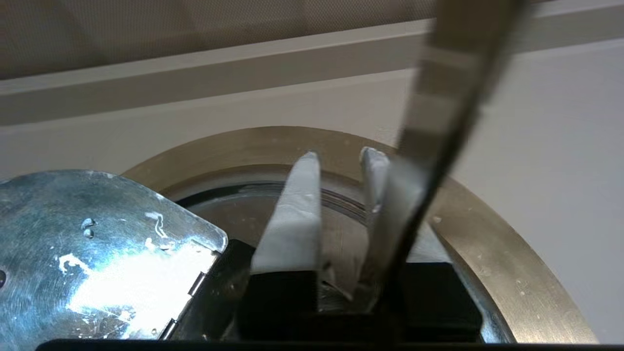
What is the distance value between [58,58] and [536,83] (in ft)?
1.09

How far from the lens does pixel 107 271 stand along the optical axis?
0.512ft

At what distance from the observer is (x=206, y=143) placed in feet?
0.67

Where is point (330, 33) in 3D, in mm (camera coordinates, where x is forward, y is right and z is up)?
(217, 12, 100)

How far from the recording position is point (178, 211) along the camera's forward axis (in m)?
0.17

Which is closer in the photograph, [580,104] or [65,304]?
[65,304]

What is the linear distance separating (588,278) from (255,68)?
222 millimetres

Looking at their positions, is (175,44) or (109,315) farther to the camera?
(175,44)

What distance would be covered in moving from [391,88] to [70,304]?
0.729 feet

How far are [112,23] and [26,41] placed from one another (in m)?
0.06

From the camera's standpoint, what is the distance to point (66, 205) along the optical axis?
15.8cm

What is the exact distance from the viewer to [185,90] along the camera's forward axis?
22.4 cm

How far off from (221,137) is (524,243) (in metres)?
0.18

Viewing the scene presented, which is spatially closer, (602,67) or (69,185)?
(69,185)

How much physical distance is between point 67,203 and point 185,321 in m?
0.09

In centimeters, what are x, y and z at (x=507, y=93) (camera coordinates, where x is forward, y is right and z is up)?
(21.5, 13.3, 5.9)

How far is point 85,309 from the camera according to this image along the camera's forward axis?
0.485 feet

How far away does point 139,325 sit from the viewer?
0.15 meters

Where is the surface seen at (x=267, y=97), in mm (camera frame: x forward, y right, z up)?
(225, -32, 58)

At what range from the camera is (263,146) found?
195mm

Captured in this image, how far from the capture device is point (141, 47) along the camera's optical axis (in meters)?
0.22
